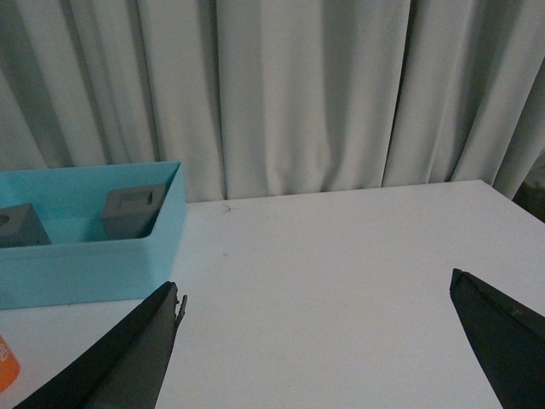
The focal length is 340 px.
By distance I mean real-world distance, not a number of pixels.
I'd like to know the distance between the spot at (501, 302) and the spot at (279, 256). 458 mm
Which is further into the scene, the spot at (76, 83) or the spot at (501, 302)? The spot at (76, 83)
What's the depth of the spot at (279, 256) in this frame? 534 mm
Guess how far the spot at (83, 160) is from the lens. 599 mm
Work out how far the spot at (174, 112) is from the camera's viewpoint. 575 mm
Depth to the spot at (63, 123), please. 555 mm
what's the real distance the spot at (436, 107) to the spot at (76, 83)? 610 mm
